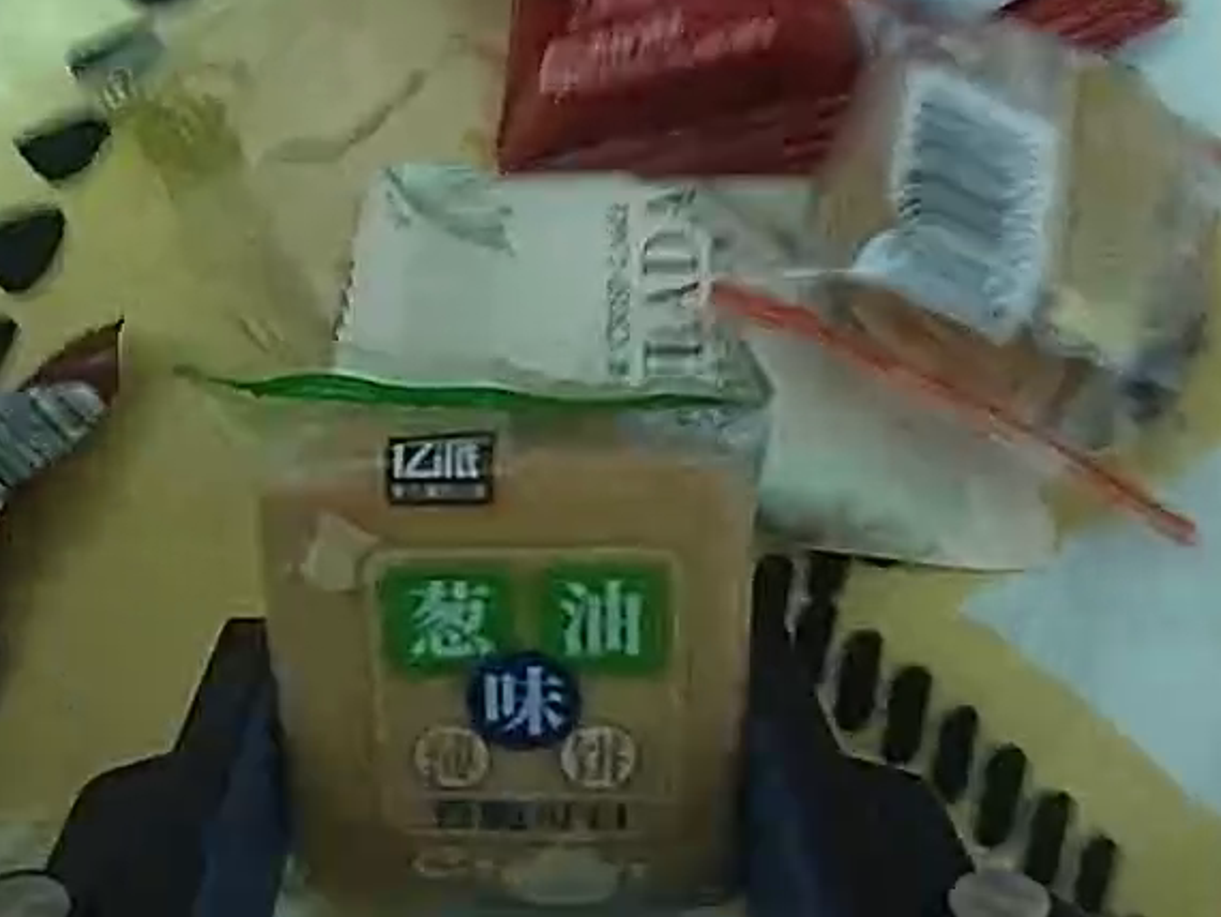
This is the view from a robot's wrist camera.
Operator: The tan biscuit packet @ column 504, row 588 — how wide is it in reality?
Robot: 38 mm.
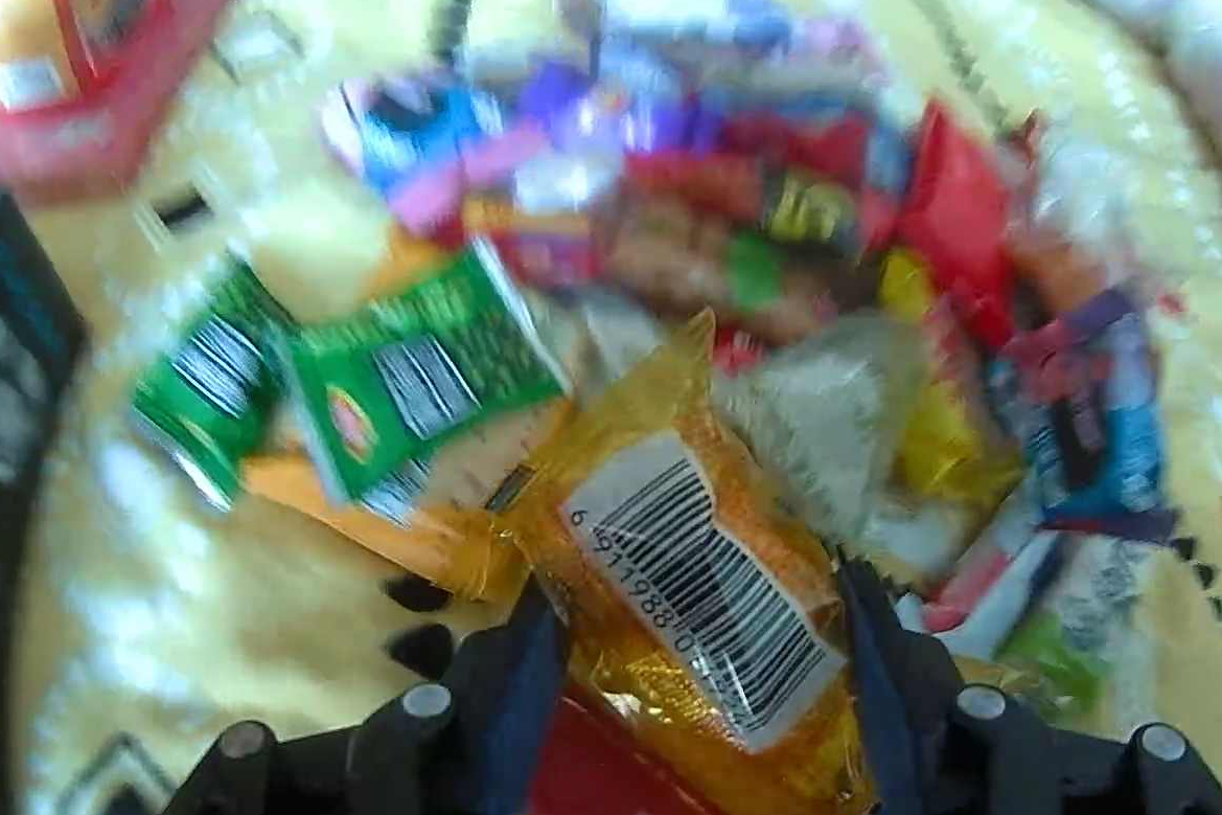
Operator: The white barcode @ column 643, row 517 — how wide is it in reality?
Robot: 22 mm.
